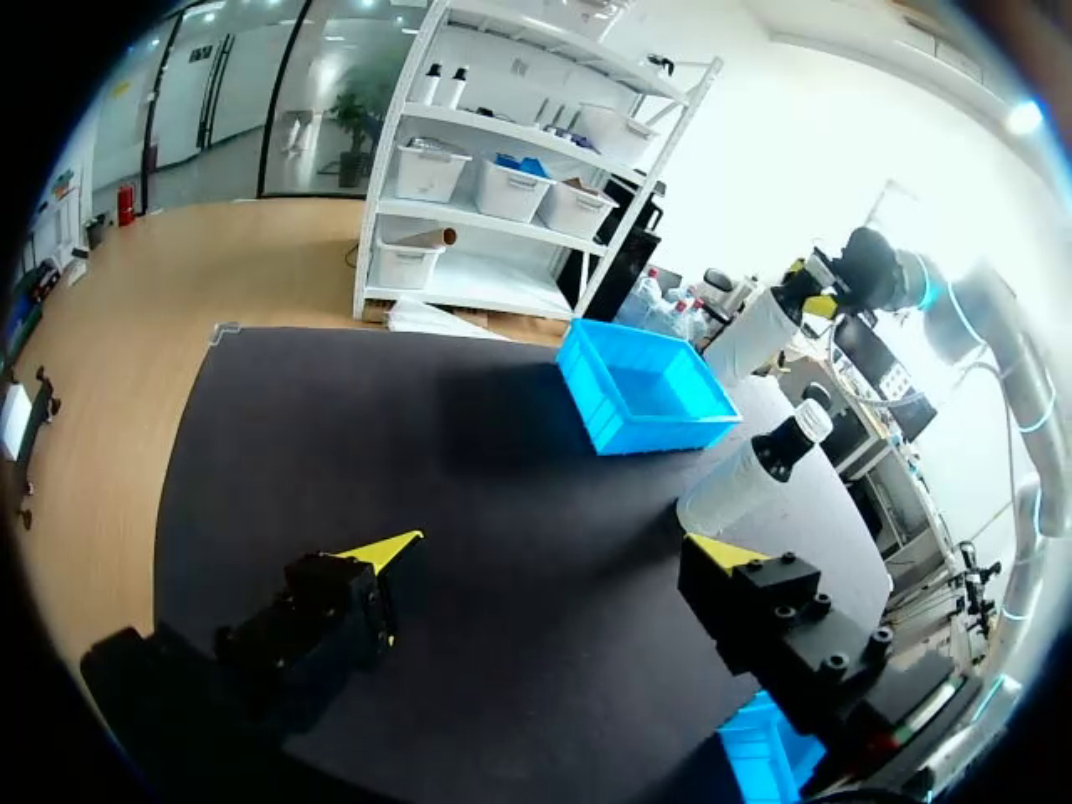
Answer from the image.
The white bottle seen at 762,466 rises 191 millimeters from the table.
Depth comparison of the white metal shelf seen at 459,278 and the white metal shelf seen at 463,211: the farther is the white metal shelf seen at 459,278.
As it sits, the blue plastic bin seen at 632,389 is 74 millimeters tall.
